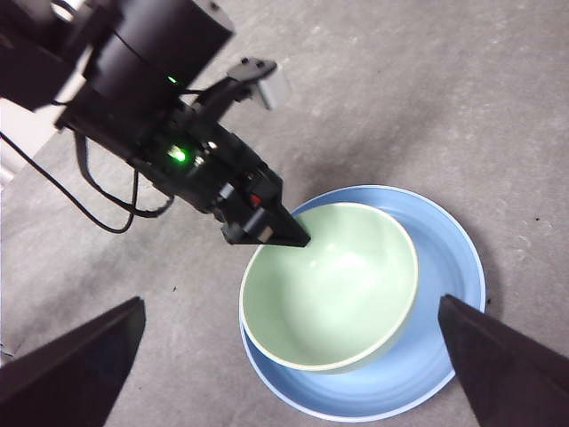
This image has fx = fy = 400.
**distance camera the green bowl at (324, 306)
1: 333 millimeters 2: 498 millimeters**
1

**Does the width of the green bowl at (324, 306) exceed 200 millimeters?
1: No 2: Yes**
1

**How far is the blue plate at (384, 389) from me, looking through this camera?
1: 455 millimeters 2: 710 millimeters 3: 291 millimeters**
3

